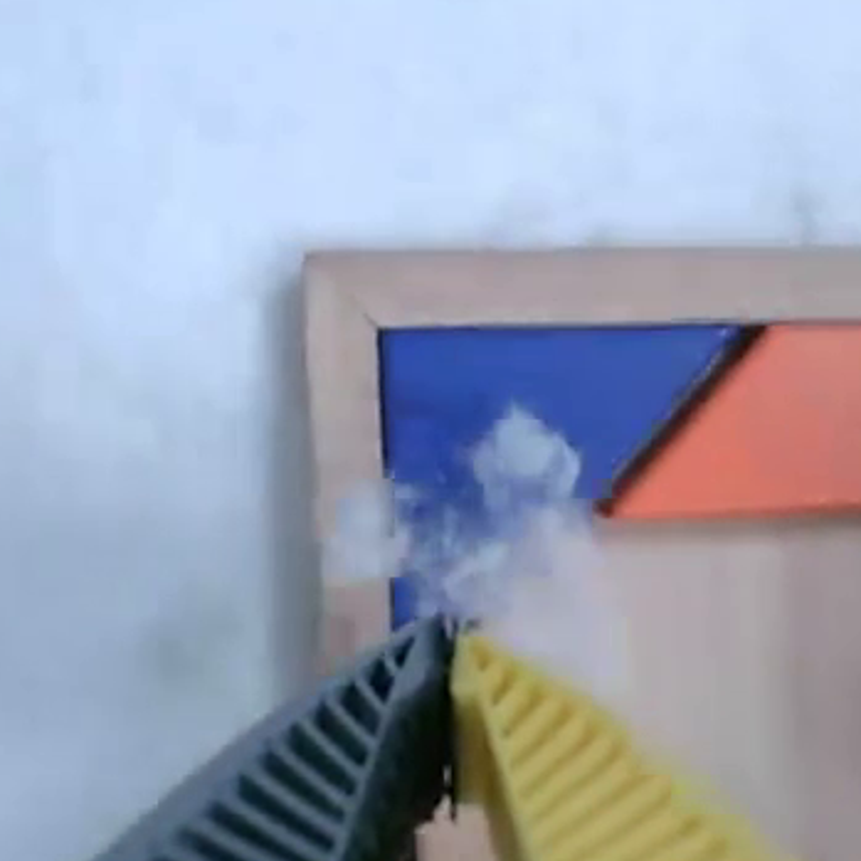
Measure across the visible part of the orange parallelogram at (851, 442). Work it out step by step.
Physical size: about 2.5 cm
Opposite edges: (847, 323), (854, 515)
Size in the image = sqrt((854 - 847)^2 + (515 - 323)^2) = 192 px
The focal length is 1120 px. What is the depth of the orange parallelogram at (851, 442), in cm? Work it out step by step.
Depth = focal length * physical size / size in the image = 1120 * 2.5 / 192 = 14.6 cm
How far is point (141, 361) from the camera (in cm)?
13.9
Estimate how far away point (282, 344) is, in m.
0.141
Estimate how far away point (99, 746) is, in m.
0.138
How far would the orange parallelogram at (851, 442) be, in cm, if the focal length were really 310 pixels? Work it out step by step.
Depth = focal length * physical size / size in the image = 310 * 2.5 / 192 = 4.0 cm
